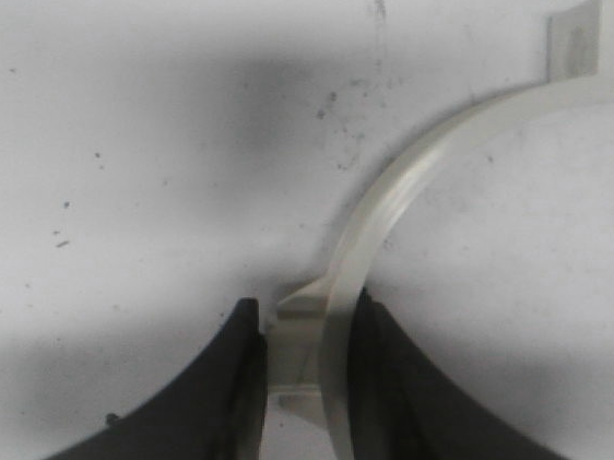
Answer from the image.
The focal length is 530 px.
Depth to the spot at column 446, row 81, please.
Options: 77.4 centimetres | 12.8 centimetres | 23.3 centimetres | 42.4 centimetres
12.8 centimetres
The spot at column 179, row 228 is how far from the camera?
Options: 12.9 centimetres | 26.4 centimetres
12.9 centimetres
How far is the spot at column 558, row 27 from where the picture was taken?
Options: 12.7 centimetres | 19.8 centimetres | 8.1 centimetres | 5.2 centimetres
12.7 centimetres
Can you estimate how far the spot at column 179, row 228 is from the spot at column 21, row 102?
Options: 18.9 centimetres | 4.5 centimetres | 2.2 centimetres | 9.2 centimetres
4.5 centimetres
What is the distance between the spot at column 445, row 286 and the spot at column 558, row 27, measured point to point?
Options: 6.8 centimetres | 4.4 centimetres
6.8 centimetres
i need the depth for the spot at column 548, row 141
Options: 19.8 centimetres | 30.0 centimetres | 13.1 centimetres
13.1 centimetres
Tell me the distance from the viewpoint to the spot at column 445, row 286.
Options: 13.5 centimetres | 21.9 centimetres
13.5 centimetres
